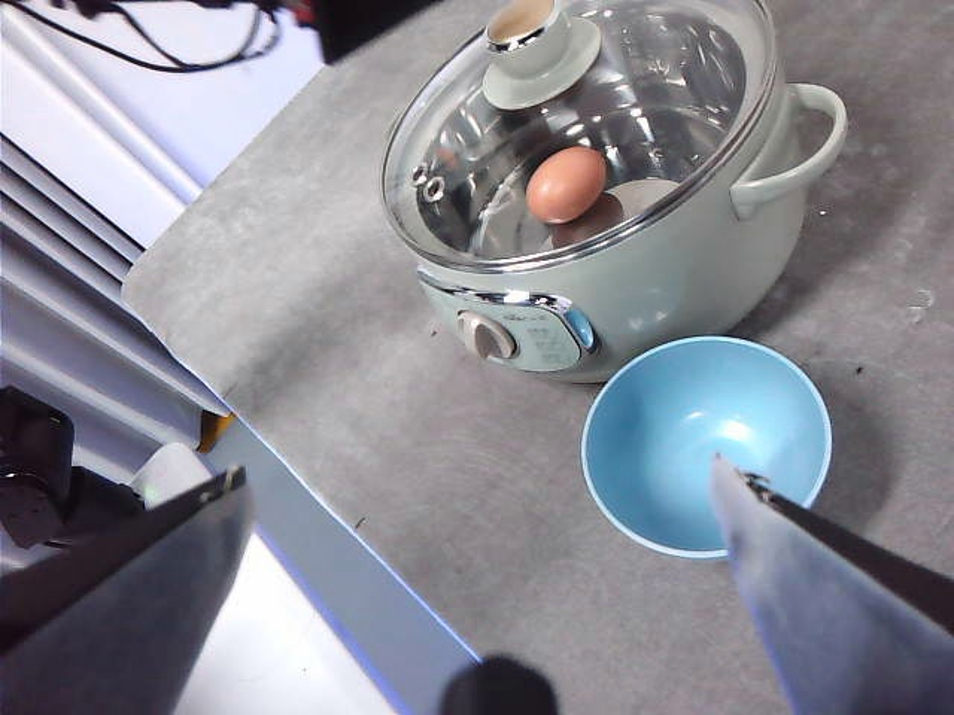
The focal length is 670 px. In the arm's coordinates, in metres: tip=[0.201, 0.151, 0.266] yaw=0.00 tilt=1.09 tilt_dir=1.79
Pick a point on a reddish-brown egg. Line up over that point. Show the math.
Reddish-brown egg: pixel (567, 182)
Spot straight below the gripper: below the picture
Error right in the picture ≈ -0.010 m
Error up in the picture ≈ 0.299 m
Picture right, in the arm's axes = (cos(yaw), sin(yaw)) = (cos(0.00), sin(0.00)) = (1.000, 0.000)
Picture up, in the arm's axes = (-sin(yaw), cos(yaw)) = (0.000, 1.000)
Move = error right · picture right + error up · picture up = -0.010 · (1.000, 0.000) + 0.299 · (0.000, 1.000) = (-0.010, 0.299) m
New position = tip + move = (0.201, 0.151) + (-0.010, 0.299) = (0.191, 0.450) m
Distance to move = √((-0.010)² + 0.299²) = 0.299 m
Lined up already (within 0.02 m)? 0.299 ≥ 0.02, so no
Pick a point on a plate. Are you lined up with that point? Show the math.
Plate: pixel (704, 441)
Spot straight below the gripper: below the picture
Error right in the picture ≈ 0.035 m
Error up in the picture ≈ 0.139 m
Picture right, in the arm's axes = (cos(yaw), sin(yaw)) = (cos(0.00), sin(0.00)) = (1.000, 0.000)
Picture up, in the arm's axes = (-sin(yaw), cos(yaw)) = (0.000, 1.000)
Move = error right · picture right + error up · picture up = 0.035 · (1.000, 0.000) + 0.139 · (0.000, 1.000) = (0.035, 0.139) m
New position = tip + move = (0.201, 0.151) + (0.035, 0.139) = (0.236, 0.290) m
Distance to move = √(0.035² + 0.139²) = 0.143 m
Lined up (within 0.02 m)? 0.143 ≥ 0.02, so no
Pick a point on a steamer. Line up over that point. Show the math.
Steamer: pixel (626, 285)
Spot straight below the gripper: below the picture
Error right in the picture ≈ 0.018 m
Error up in the picture ≈ 0.181 m
Picture right, in the arm's axes = (cos(yaw), sin(yaw)) = (cos(0.00), sin(0.00)) = (1.000, 0.000)
Picture up, in the arm's axes = (-sin(yaw), cos(yaw)) = (0.000, 1.000)
Move = error right · picture right + error up · picture up = 0.018 · (1.000, 0.000) + 0.181 · (0.000, 1.000) = (0.018, 0.181) m
New position = tip + move = (0.201, 0.151) + (0.018, 0.181) = (0.219, 0.332) m
Distance to move = √(0.018² + 0.181²) = 0.182 m
Lined up already (within 0.02 m)? 0.182 ≥ 0.02, so no
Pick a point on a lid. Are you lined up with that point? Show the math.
Lid: pixel (596, 121)
Spot straight below the gripper: below the picture
Error right in the picture ≈ 0.014 m
Error up in the picture ≈ 0.368 m
Picture right, in the arm's axes = (cos(yaw), sin(yaw)) = (cos(0.00), sin(0.00)) = (1.000, 0.000)
Picture up, in the arm's axes = (-sin(yaw), cos(yaw)) = (0.000, 1.000)
Move = error right · picture right + error up · picture up = 0.014 · (1.000, 0.000) + 0.368 · (0.000, 1.000) = (0.014, 0.368) m
New position = tip + move = (0.201, 0.151) + (0.014, 0.368) = (0.215, 0.519) m
Distance to move = √(0.014² + 0.368²) = 0.368 m
Lined up (within 0.02 m)? 0.368 ≥ 0.02, so no
